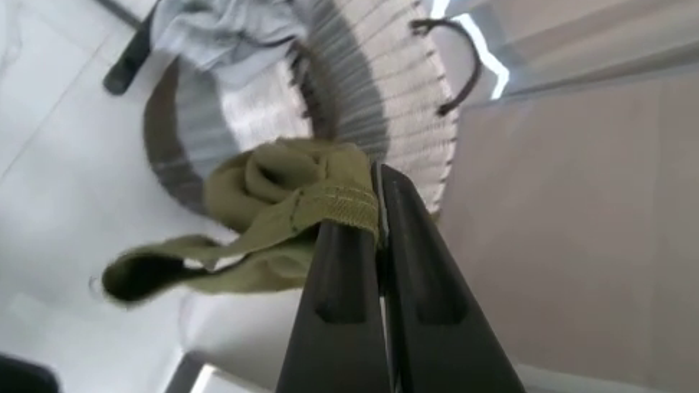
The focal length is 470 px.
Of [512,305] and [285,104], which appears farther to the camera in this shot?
[512,305]

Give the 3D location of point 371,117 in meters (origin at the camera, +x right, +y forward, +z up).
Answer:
(0.041, 0.872, 0.149)

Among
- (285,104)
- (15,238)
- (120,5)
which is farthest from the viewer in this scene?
(120,5)

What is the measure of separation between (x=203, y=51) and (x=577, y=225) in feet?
3.190

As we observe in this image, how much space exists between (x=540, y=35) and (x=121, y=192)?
1.278 metres

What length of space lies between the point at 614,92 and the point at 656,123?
0.167 m

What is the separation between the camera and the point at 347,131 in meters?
0.918

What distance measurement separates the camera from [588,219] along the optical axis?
44.27 inches

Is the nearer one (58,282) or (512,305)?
(58,282)

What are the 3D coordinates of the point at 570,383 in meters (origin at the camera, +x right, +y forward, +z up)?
(0.463, 0.988, -0.392)

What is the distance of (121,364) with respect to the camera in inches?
31.94

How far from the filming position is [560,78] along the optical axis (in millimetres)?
1518

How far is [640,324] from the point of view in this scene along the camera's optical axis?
95.4 cm

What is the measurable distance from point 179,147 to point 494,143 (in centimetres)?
97.9

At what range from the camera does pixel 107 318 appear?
80.2 centimetres

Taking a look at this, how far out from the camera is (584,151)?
1.225m

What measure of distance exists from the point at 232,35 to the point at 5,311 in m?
0.595

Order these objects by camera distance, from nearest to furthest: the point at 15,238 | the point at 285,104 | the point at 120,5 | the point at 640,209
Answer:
the point at 285,104
the point at 15,238
the point at 120,5
the point at 640,209

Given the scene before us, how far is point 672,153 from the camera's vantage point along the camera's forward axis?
1.086 metres

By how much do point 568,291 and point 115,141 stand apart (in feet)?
3.315

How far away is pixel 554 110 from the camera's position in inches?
53.60

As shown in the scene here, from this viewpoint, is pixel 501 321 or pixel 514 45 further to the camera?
pixel 514 45

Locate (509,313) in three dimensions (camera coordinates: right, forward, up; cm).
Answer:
(38.4, 112.9, -27.9)
